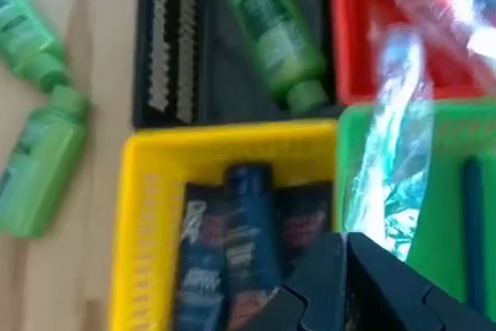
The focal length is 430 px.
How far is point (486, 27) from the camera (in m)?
0.19
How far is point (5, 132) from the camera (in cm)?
30.1
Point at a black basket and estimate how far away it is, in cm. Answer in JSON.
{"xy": [199, 87], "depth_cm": 27.6}
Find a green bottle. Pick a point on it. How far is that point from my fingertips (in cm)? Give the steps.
Where the fingertips would meet: at (350, 246), depth: about 10.9 cm
Green bottle: at (46, 152), depth: about 26.5 cm
Forward = object depth - fingertip depth = 26.5 - 10.9 = 15.6 cm
Right of the fingertips: about -17.5 cm
Down from the fingertips: about -3.2 cm
Straight-line distance = sqrt(forward^2 + right^2 + down^2) = sqrt(15.6^2 + (-17.5)^2 + (-3.2)^2) = 23.7 cm
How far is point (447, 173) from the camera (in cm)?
23.5
